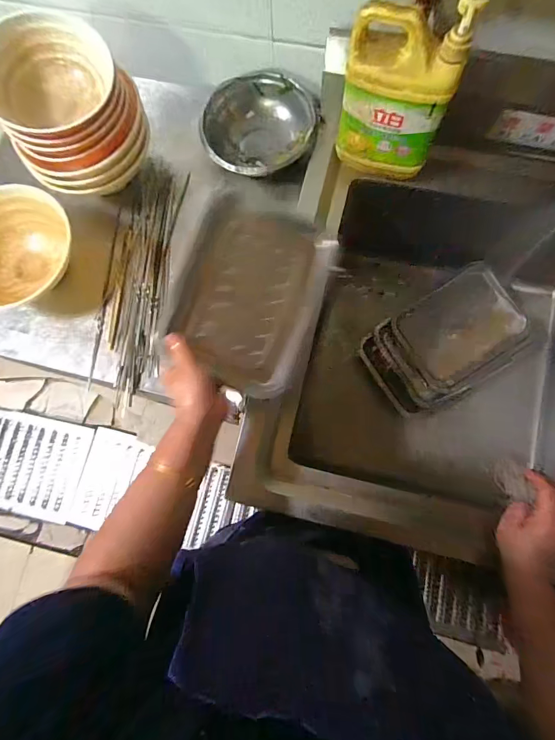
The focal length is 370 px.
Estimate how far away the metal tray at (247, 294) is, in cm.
51.6
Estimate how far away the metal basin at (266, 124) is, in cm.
71.2
